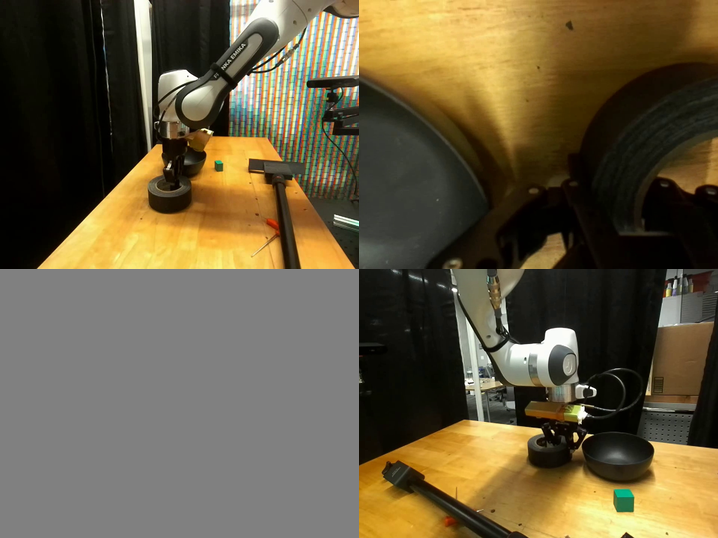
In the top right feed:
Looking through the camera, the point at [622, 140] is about 11.5 centimetres away.
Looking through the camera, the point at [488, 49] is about 15.0 centimetres away.
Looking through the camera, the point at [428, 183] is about 17.9 centimetres away.
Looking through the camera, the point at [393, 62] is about 15.4 centimetres away.
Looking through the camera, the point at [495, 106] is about 16.1 centimetres away.
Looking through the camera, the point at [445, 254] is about 8.5 centimetres away.
